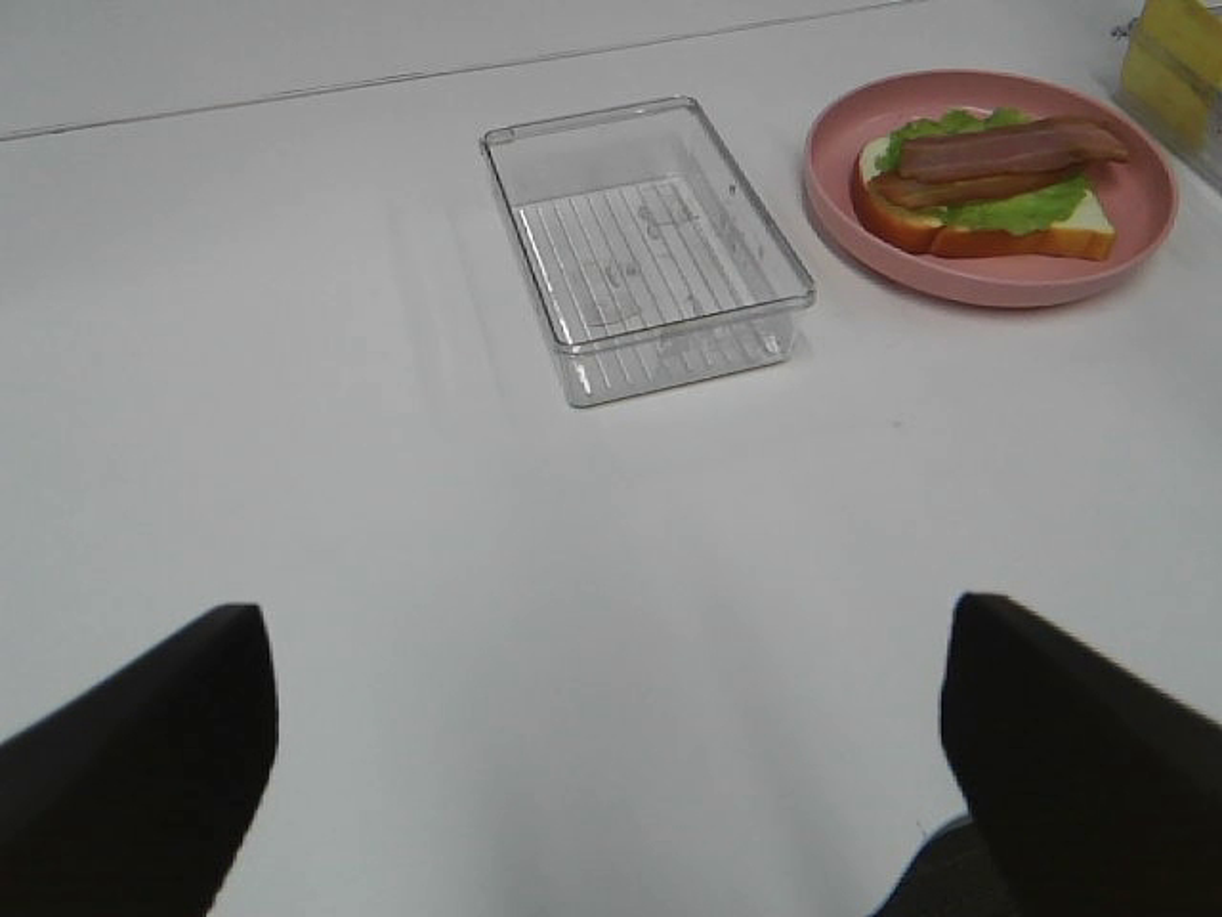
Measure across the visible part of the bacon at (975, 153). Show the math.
Physical span ≈ 13.1 cm
Edges: (899, 164), (1113, 136)
Apparent span = sqrt((1113 - 899)^2 + (164 - 136)^2) = 216 px
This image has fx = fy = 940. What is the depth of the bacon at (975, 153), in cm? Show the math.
Depth = focal length * physical span / apparent span = 940 * 13.1 / 216 = 57.0 cm
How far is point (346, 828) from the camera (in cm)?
34.3
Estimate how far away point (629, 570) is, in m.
0.413
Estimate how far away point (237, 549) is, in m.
0.423
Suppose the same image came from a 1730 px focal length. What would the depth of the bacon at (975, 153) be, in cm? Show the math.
Depth = focal length * physical span / apparent span = 1730 * 13.1 / 216 = 104.9 cm
